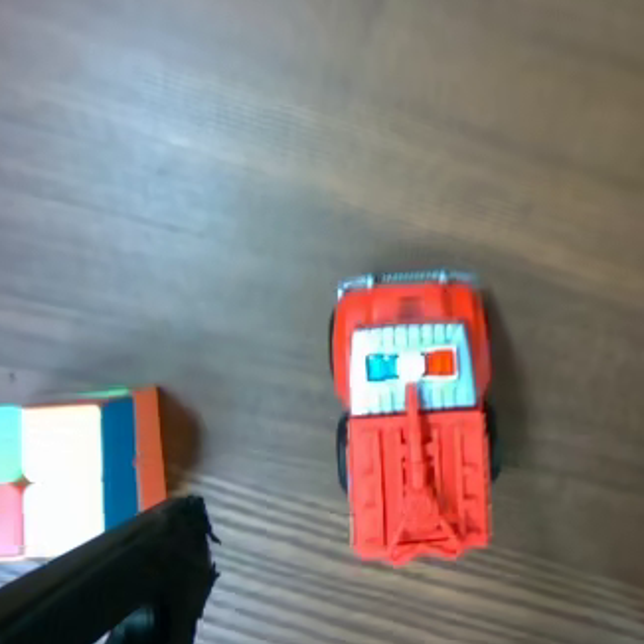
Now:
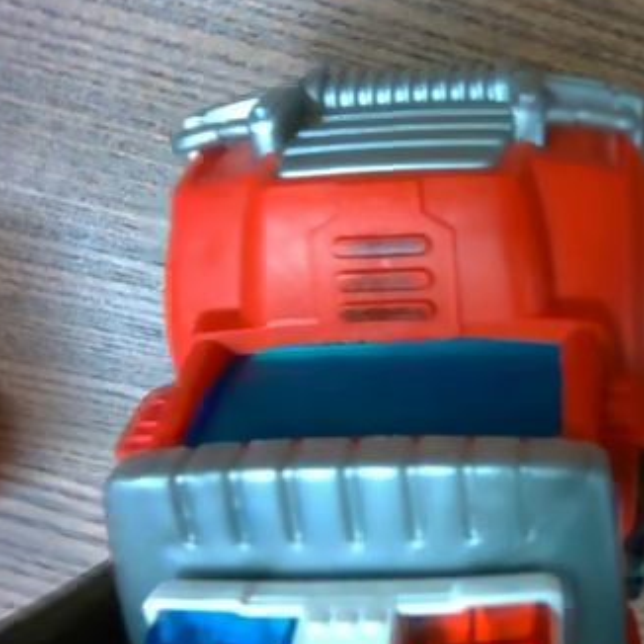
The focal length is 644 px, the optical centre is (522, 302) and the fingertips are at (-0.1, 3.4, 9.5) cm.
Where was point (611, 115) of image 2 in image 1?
[465, 281]
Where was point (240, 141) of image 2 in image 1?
[361, 285]
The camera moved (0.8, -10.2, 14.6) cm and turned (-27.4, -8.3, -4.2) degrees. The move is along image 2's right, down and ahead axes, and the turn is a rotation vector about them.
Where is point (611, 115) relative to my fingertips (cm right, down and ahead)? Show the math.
Match in image 1: (465, 281)
Lens distortion: small
Corrected for the turn = (465, 281) rotated by (27.4, 8.3, 4.2) degrees = (573, -60)
Parallax in y = -60 - 115 = -175 px
Pixels from centre = -60 - 302 = -362 px
Depth = (focal length · move down - pixels from centre · move ahead) / parallax = (644 · (-10.2) - (-362) · 14.6) / (-175) = (-6568.8 - (-5285.2)) / (-175) = -1283.6 / (-175) = 7.3 cm
Right of the camera = (x - centre x) · depth / focal length = (611 - 522) · 7.3 / 644 = 1.0 cm
Down from the camera = (y - centre y) · depth / focal length = (115 - 302) · 7.3 / 644 = -2.1 cm
Offset = (right, down, depth) - fingertips = (1.0, -2.1, 7.3) - (-0.1, 3.4, 9.5) = (1.1, -5.5, -2.2) cm
Is that point where the fingertips would close? no
